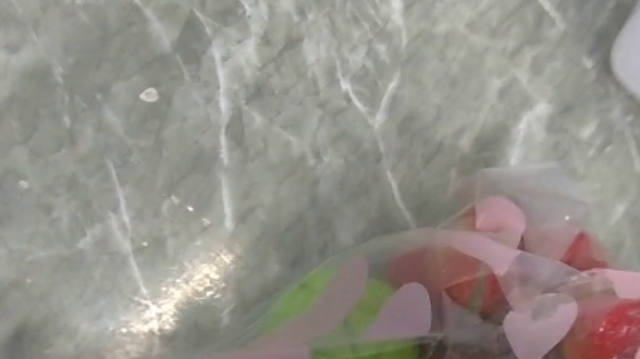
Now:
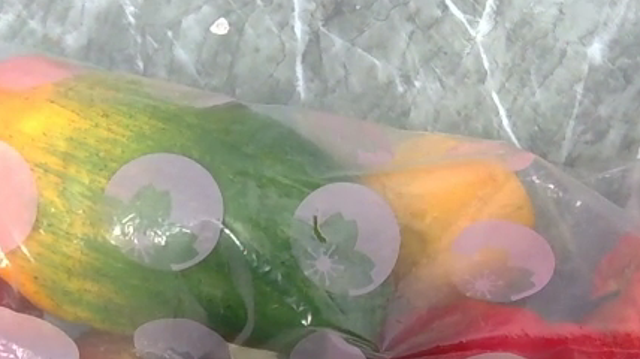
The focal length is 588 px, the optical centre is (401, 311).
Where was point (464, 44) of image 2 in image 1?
[364, 130]
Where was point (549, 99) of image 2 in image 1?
[430, 179]
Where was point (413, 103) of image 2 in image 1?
[322, 175]
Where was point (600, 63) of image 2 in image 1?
[468, 154]
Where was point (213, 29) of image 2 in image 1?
[142, 96]
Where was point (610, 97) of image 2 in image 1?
[476, 181]
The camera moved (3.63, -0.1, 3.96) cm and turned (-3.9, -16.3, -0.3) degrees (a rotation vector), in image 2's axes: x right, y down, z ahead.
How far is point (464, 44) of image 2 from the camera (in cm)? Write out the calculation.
Match in image 1: (364, 130)
Lens distortion: small
With the camera's turn undone = (364, 130) rotated by (3.9, 16.3, 0.3) degrees = (536, 80)
Disparity in x = 536 − 464 = 72 px
Pixels from centre = 536 − 401 = 135 px
Depth = (focal length × move right − pixels from centre × move ahead) ÷ disparity = (588 × 3.63 − 135 × 3.96) ÷ 72 = (2134.44 − 534.6) ÷ 72 = 1599.84 ÷ 72 = 22.2 cm
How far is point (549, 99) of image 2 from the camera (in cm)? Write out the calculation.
Match in image 1: (430, 179)
Lens distortion: small
With the camera's turn undone = (430, 179) rotated by (3.9, 16.3, 0.3) degrees = (608, 128)
Disparity in x = 608 − 549 = 59 px
Pixels from centre = 608 − 401 = 207 px
Depth = (focal length × move right − pixels from centre × move ahead) ÷ disparity = (588 × 3.63 − 207 × 3.96) ÷ 59 = (2134.44 − 819.72) ÷ 59 = 1314.72 ÷ 59 = 22.3 cm
